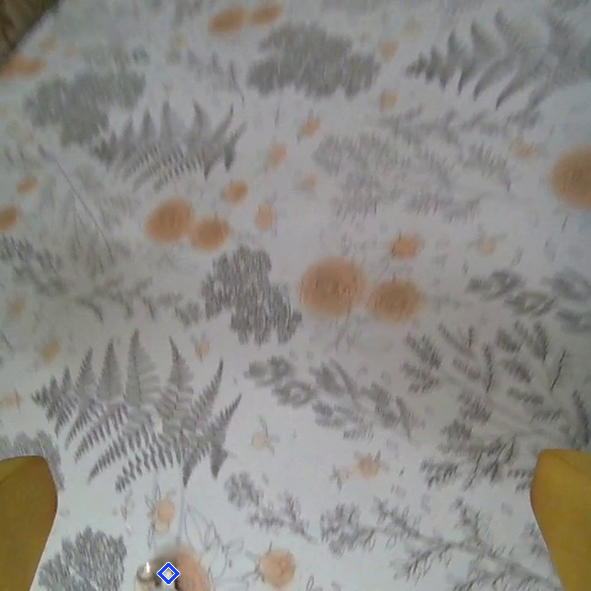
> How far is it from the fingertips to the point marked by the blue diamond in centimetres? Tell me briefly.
Close to 21.3 centimeters.
